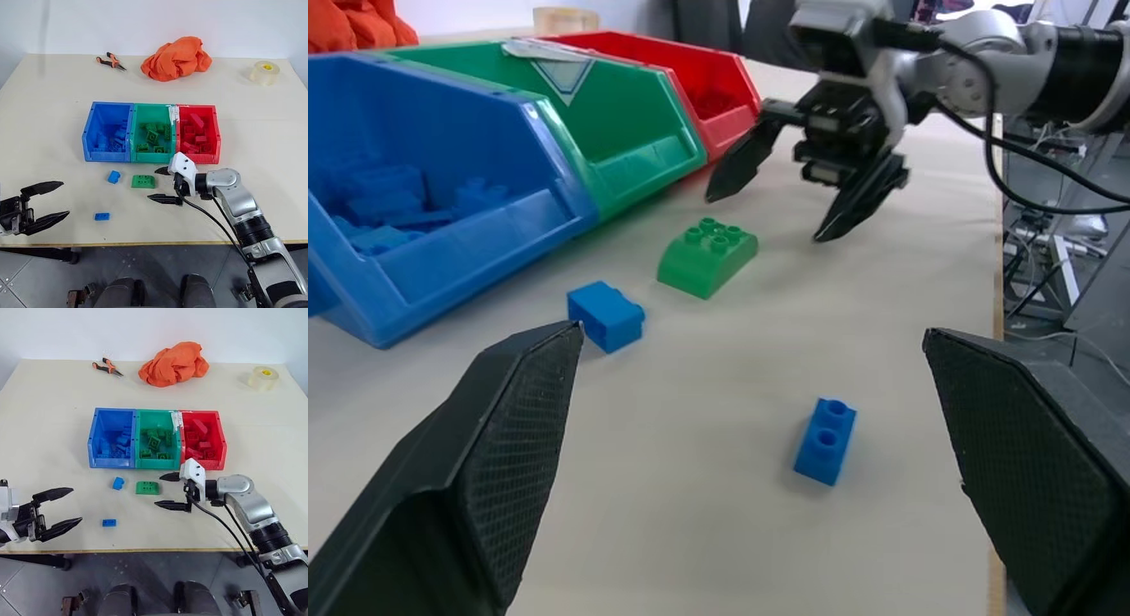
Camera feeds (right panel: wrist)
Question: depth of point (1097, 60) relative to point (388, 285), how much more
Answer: 11.6 centimeters

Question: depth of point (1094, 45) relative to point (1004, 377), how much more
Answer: 22.7 centimeters

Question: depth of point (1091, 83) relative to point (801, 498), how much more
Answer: 14.3 centimeters

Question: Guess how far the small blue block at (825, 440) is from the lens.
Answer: 17.8 centimeters

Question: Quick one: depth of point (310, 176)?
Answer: 26.9 centimeters

